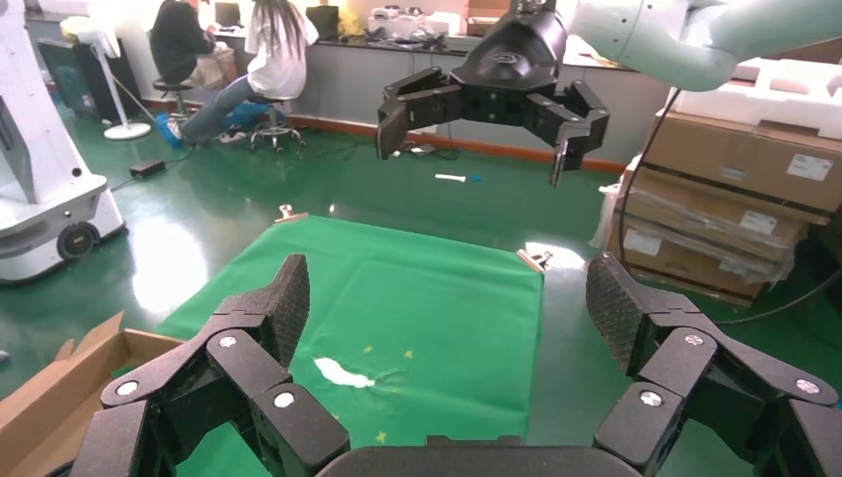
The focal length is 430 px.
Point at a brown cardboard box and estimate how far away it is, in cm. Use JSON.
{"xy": [767, 166], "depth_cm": 160.6}
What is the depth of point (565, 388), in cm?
157.9
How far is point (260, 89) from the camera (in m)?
3.071
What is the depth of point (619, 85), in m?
2.876
